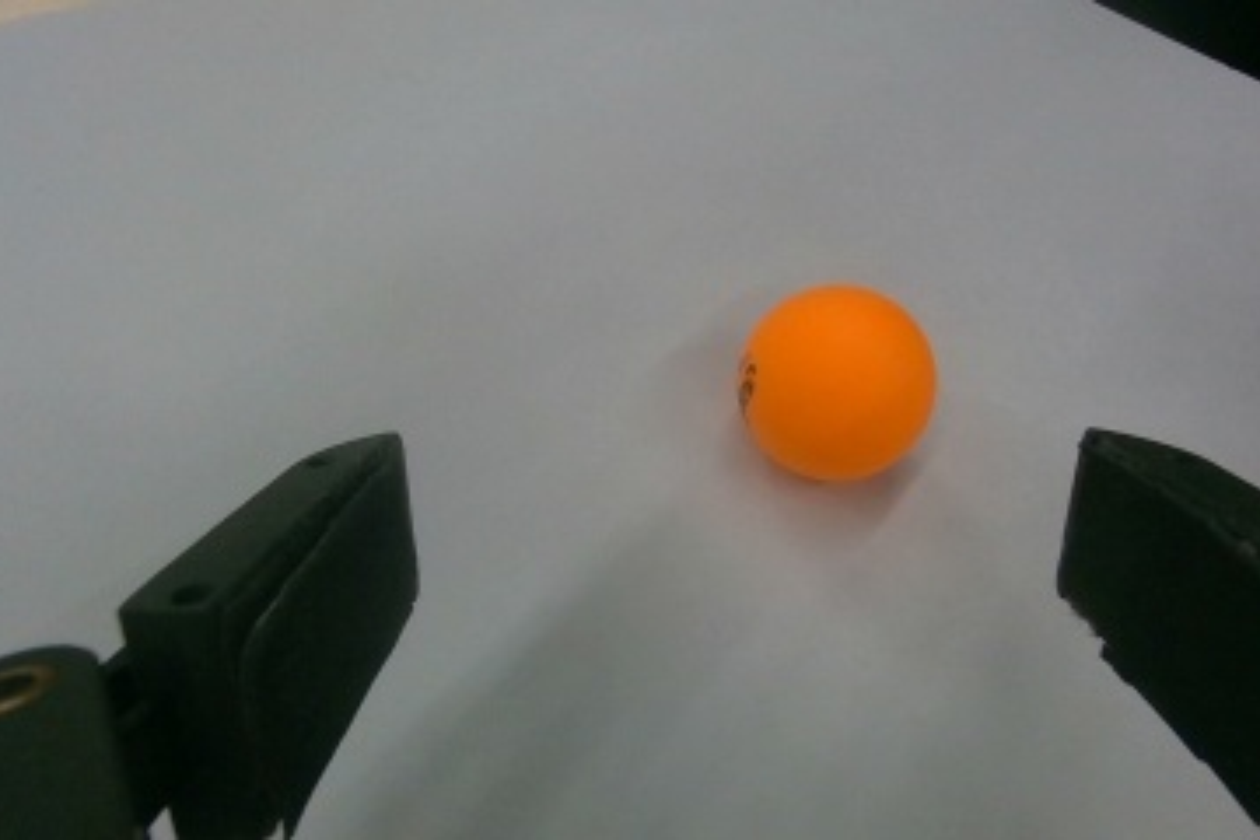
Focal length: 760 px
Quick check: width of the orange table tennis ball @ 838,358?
38 mm
